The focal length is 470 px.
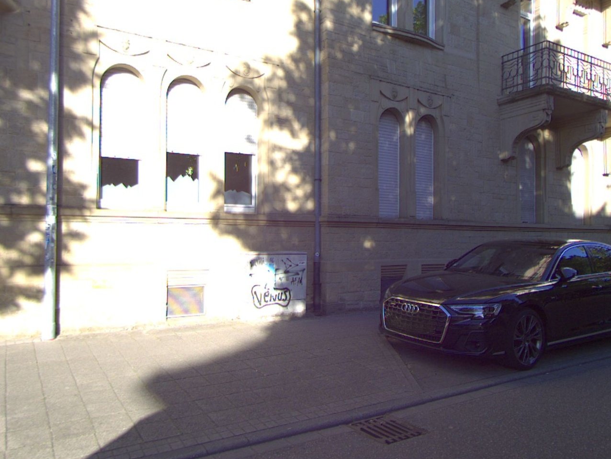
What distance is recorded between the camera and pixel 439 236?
402 inches

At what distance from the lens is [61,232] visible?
6421 millimetres

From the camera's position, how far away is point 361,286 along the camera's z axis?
896 centimetres

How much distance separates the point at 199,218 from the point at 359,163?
3.30 meters

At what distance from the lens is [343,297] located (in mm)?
8698

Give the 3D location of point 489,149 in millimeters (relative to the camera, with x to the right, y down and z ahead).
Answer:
(4219, -1769, 11125)

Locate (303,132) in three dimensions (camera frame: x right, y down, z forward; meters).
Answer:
(-0.04, -1.70, 8.64)

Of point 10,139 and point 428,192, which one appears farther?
point 428,192

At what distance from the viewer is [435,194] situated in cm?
1025

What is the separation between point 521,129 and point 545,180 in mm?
2170

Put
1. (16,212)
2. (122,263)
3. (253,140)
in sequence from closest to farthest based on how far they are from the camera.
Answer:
(16,212)
(122,263)
(253,140)

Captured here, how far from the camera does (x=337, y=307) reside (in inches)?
340

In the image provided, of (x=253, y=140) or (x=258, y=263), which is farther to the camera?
(x=253, y=140)

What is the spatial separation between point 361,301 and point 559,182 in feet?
23.9

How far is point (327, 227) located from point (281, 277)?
1.30 meters

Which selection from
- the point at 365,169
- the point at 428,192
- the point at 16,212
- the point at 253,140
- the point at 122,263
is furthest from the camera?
the point at 428,192

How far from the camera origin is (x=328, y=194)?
8580 millimetres

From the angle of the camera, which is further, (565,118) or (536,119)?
(565,118)

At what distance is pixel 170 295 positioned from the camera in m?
7.33

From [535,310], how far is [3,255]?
6856mm

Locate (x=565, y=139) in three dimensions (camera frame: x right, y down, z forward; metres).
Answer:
(6.53, -2.18, 12.26)

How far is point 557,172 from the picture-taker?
12.6 meters

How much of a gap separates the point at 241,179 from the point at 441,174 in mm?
4973
